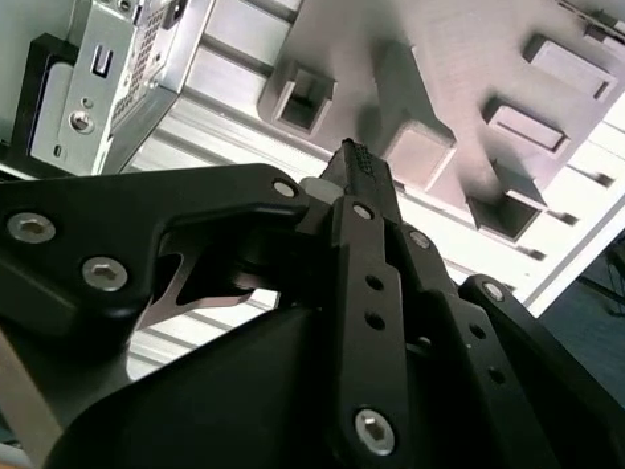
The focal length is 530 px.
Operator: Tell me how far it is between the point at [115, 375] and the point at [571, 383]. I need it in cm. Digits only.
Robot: 8.2
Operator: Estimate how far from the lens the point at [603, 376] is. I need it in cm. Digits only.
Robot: 169.3
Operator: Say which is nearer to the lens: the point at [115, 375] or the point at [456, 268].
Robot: point at [115, 375]
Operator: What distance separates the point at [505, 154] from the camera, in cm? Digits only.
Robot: 37.3
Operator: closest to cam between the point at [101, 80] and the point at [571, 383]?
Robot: point at [571, 383]
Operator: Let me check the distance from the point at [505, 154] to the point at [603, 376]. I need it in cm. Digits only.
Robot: 162.9
